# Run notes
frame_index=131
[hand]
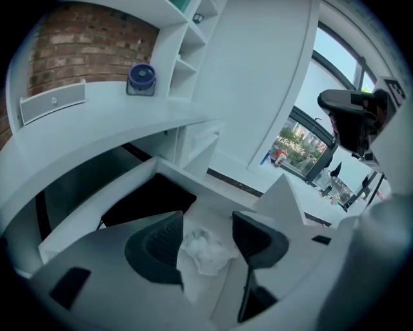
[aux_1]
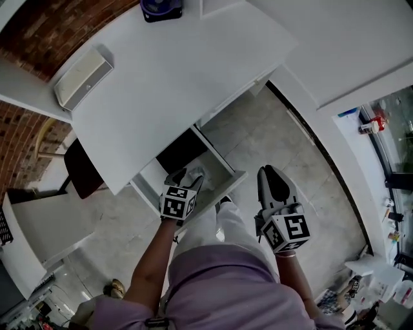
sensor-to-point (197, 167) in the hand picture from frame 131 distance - 100 cm
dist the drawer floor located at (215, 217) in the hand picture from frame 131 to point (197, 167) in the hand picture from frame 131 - 78 cm
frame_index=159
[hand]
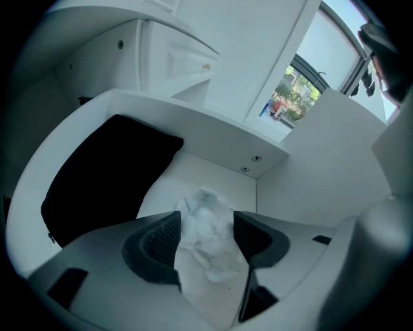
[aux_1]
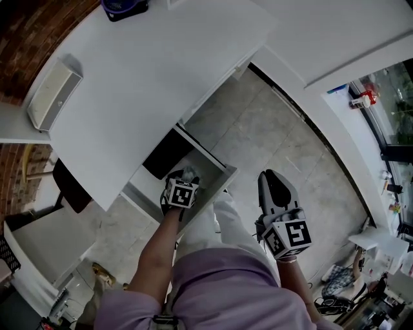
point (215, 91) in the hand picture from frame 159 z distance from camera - 69 cm
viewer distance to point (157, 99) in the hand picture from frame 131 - 38 cm
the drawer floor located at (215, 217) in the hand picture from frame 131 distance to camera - 24 cm
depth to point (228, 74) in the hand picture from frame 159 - 58 cm
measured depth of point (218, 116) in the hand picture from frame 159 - 11 cm
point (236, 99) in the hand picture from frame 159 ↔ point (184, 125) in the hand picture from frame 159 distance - 82 cm
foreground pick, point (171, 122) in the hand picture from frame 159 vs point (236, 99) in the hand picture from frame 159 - point (171, 122) in the hand picture from frame 159
